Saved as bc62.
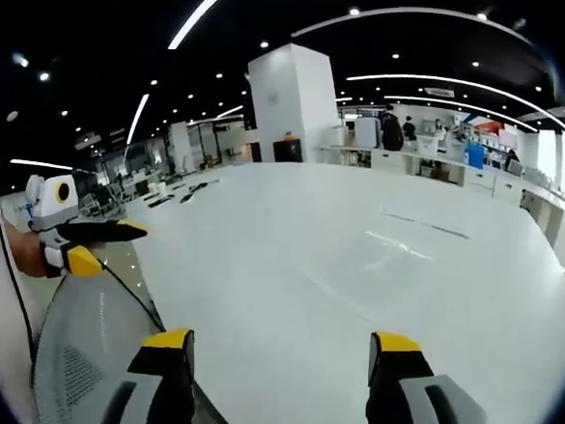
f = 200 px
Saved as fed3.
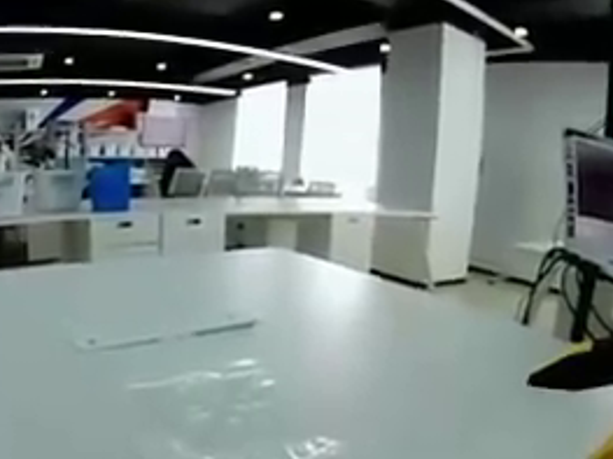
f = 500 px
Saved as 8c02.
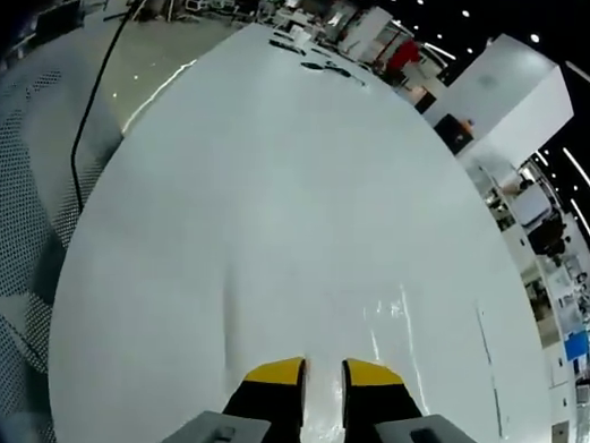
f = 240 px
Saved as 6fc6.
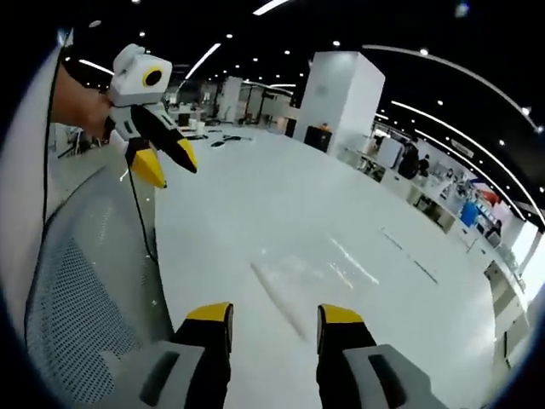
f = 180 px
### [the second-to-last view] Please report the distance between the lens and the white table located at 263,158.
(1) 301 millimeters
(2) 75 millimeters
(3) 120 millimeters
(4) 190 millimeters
(1) 301 millimeters

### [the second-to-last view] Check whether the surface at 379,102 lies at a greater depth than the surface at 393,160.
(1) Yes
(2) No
(1) Yes

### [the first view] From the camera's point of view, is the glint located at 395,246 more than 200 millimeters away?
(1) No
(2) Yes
(2) Yes

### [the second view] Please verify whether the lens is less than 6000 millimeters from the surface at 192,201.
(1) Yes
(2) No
(1) Yes

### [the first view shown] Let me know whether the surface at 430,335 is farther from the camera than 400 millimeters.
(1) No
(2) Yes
(1) No

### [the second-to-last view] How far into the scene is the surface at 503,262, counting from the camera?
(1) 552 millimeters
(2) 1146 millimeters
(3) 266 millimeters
(1) 552 millimeters

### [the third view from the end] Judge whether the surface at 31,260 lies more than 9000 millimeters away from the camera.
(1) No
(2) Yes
(1) No

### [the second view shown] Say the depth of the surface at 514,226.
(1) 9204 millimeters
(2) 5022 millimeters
(2) 5022 millimeters

